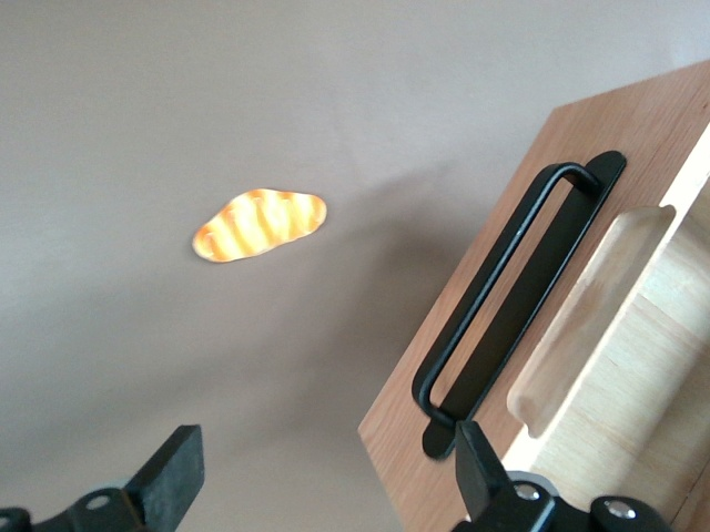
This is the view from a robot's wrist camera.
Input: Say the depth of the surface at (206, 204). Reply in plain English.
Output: I'd estimate 43.8 centimeters.
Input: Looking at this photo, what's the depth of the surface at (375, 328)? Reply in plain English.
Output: Somewhere near 49.9 centimeters.
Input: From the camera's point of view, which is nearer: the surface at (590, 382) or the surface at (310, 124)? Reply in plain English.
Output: The surface at (590, 382), I think.
